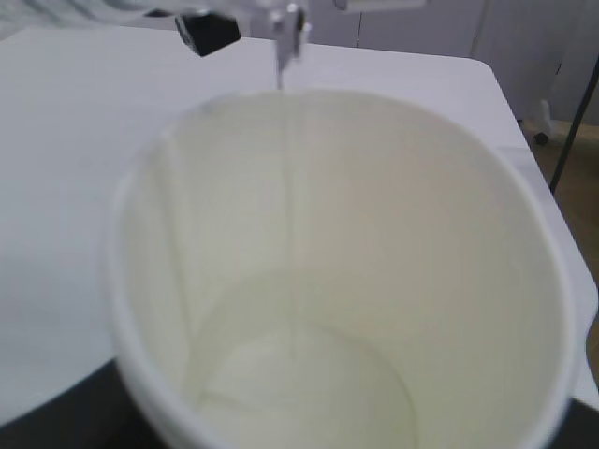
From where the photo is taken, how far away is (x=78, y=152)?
36.1 centimetres

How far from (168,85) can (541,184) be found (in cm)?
35.0

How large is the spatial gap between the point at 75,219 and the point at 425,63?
419mm

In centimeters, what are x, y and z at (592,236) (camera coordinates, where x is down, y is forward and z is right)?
(7.4, 128.4, 81.0)

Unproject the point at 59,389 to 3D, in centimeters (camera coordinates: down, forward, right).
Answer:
(8.1, 20.9, -10.8)

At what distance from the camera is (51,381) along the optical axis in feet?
0.698

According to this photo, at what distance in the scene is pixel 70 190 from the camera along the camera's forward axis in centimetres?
32.3

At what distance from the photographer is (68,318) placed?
0.240 meters

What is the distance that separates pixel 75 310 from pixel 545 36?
1.631 metres

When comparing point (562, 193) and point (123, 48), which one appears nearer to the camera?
point (123, 48)

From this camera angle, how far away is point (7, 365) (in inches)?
8.57

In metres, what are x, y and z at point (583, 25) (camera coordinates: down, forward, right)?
(-0.570, 1.440, 0.881)

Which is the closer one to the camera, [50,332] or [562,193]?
[50,332]

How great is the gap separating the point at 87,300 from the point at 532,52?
5.335ft

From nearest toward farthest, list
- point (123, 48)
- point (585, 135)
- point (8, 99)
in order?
1. point (8, 99)
2. point (123, 48)
3. point (585, 135)

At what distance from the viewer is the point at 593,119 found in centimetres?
164.3

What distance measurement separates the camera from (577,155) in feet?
5.251

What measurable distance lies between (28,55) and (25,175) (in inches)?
9.59

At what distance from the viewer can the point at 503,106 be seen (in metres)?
0.459

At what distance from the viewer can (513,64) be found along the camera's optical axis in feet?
5.039

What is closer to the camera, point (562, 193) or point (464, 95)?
point (464, 95)

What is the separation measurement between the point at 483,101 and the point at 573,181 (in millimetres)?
1230

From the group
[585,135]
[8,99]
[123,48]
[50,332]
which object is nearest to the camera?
[50,332]
